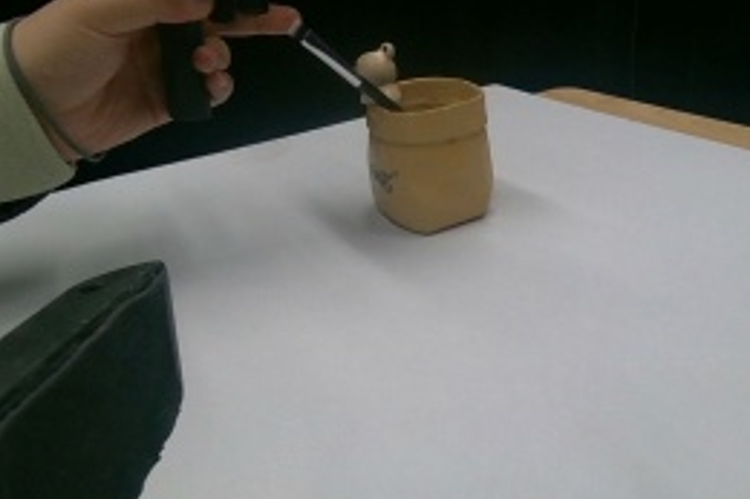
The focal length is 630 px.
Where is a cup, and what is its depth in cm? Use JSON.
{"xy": [428, 145], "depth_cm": 35.6}
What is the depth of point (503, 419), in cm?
23.6
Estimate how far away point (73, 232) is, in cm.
43.6
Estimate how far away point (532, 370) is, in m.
0.260
